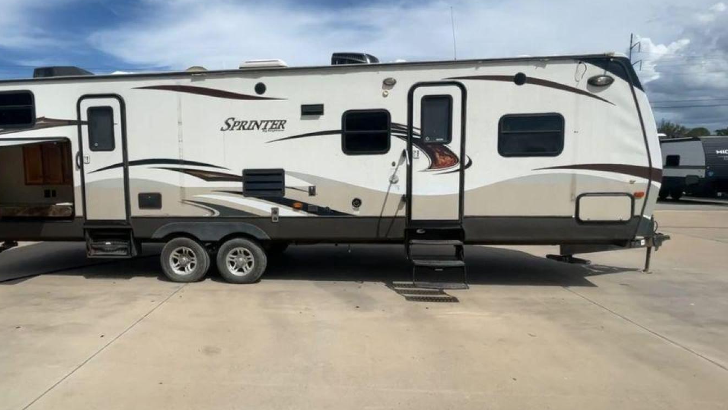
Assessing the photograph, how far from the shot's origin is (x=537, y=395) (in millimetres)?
4109

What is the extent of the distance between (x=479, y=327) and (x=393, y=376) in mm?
1716

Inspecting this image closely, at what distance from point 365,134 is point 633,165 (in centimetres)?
361

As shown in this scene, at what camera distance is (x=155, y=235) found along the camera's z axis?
7.23 meters

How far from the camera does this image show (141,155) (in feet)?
23.4

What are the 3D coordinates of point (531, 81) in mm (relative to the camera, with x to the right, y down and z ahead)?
(2215, -1647, 7128)

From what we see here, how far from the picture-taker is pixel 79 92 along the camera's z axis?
7063mm

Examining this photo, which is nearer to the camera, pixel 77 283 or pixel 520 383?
pixel 520 383

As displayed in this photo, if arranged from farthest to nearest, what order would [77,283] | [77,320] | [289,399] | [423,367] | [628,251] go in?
[628,251]
[77,283]
[77,320]
[423,367]
[289,399]

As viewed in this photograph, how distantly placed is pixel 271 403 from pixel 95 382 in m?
1.53

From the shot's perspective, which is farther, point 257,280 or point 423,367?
point 257,280

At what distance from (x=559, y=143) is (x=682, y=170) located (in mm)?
22016

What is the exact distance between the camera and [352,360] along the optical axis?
4.66 meters

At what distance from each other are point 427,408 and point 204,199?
469cm

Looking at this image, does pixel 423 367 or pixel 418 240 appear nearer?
pixel 423 367

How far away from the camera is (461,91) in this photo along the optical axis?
280 inches

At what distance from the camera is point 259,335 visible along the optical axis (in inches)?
205

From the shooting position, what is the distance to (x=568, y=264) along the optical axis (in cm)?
952

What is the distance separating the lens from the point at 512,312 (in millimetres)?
6347

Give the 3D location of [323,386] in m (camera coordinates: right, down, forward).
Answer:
(-0.34, 1.50, 4.09)

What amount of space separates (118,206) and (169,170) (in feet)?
3.13

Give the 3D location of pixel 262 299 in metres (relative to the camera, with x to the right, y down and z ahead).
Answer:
(-1.37, 1.26, 6.60)

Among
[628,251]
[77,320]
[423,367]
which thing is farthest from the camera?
[628,251]
